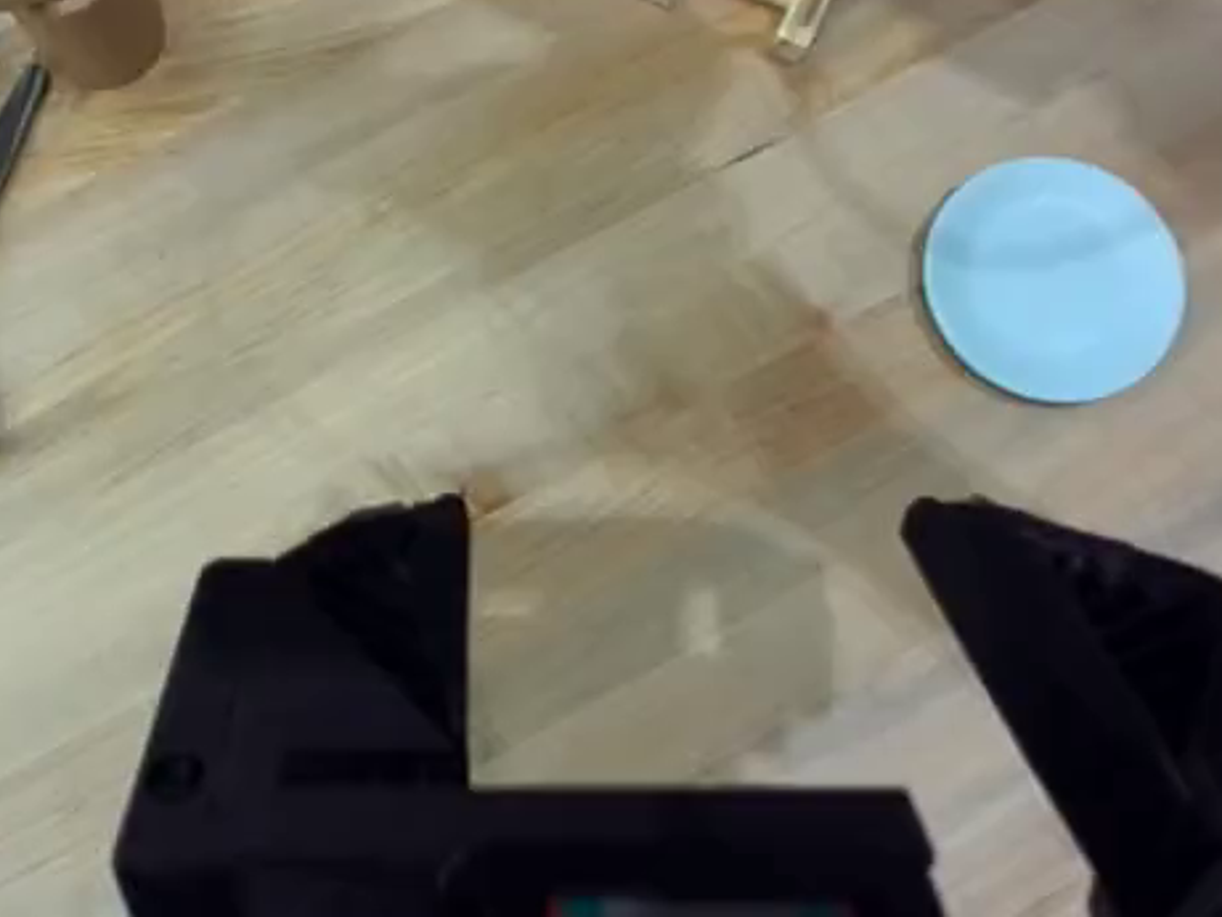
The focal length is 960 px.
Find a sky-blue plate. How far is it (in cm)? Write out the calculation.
Position in the image: (1051, 245)
Endpoints: (923, 280), (1183, 280)
Span in pixels = 1183 - 923 = 260 px
Actual span: about 11.5 cm
Depth = focal length * actual span / span in pixels = 960 * 11.5 / 260 = 42.5 cm
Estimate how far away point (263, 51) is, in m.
0.465
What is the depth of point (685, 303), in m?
0.440
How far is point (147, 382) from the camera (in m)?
0.438
